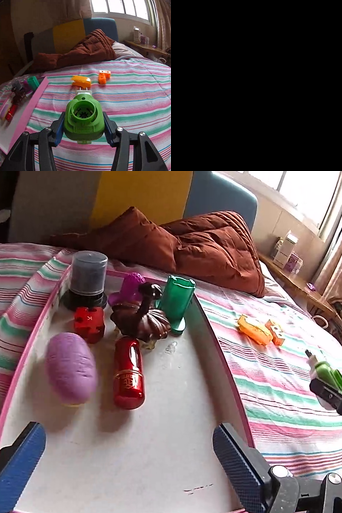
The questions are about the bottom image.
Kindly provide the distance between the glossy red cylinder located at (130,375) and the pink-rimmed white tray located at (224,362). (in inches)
Approximately 4 in.
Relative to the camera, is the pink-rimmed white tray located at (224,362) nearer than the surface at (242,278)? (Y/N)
Y.
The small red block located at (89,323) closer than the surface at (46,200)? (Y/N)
Y.
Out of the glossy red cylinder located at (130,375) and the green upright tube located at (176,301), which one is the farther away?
The green upright tube.
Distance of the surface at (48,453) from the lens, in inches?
Approximately 5 in.
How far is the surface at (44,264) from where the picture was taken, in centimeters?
Approximately 30 cm.
